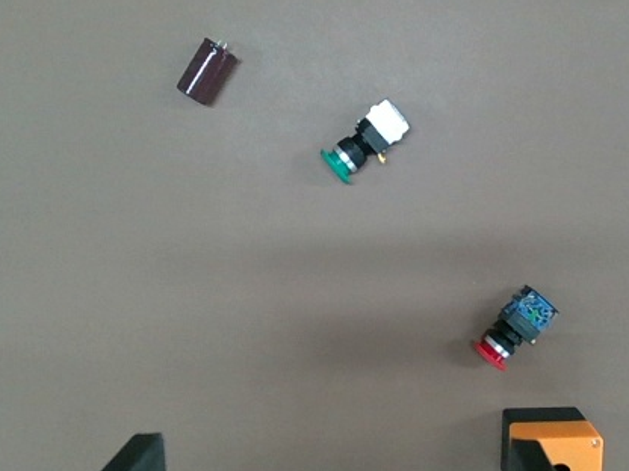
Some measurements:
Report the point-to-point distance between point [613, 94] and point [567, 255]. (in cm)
15.4 cm
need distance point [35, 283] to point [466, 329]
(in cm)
41.4 cm
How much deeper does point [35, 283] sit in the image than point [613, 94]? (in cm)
8.3 cm
